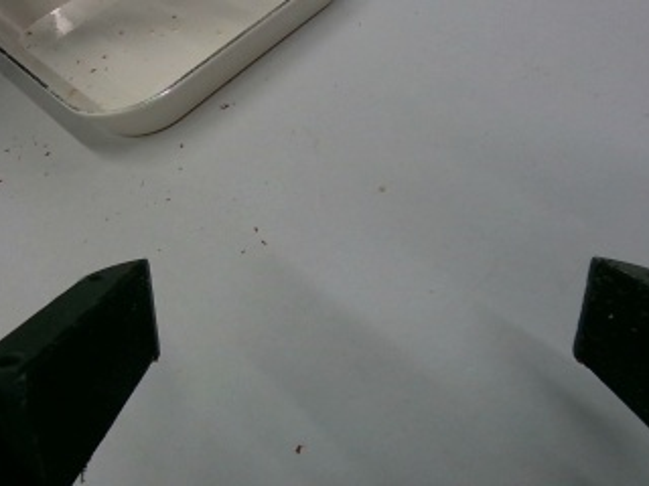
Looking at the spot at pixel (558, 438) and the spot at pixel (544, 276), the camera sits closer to the spot at pixel (558, 438).
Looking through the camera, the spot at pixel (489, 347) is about 0.12 m away.
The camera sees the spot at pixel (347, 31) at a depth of 0.20 m.
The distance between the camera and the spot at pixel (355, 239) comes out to 0.14 m.
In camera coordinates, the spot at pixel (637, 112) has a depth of 0.15 m.
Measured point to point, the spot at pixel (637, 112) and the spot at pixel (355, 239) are 0.11 m apart.
